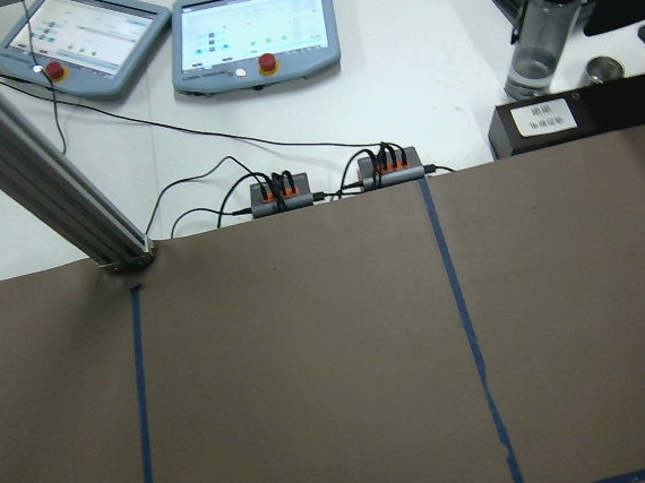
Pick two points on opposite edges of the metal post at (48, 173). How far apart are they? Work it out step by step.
Actual size ≈ 6.8 cm
Endpoints: (19, 204), (65, 157)
Size in the image = √((65 - 19)² + (204 - 157)²) = 66 px
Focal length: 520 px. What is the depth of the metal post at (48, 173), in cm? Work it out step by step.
Distance from the camera = focal length × actual size / size in the image = 520 × 6.8 / 66 = 53.6 cm
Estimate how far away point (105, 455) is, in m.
0.603
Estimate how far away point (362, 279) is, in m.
0.652
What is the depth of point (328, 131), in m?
0.866
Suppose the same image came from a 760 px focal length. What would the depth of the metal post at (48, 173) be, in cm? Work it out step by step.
Distance from the camera = focal length × actual size / size in the image = 760 × 6.8 / 66 = 78.3 cm
